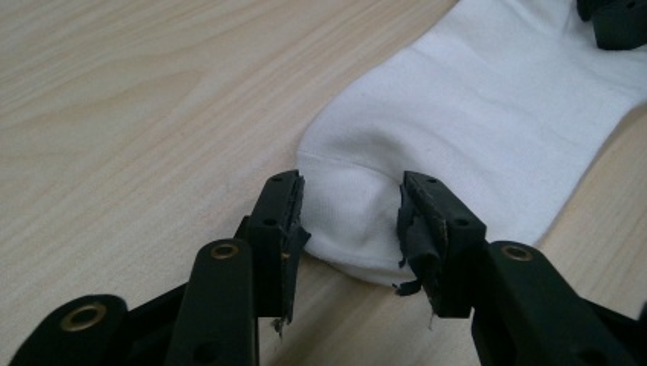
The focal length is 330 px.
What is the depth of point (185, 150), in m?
0.122
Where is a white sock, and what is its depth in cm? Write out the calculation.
Pixel: (489, 110)
Edges: (372, 70), (557, 209)
Span in the image = √((557 − 372)² + (209 − 70)²) = 231 px
Physical span ≈ 8.1 cm
Distance = focal length × physical span / span in the image = 330 × 8.1 / 231 = 11.6 cm
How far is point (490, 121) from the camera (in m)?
0.120
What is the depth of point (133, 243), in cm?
10.7
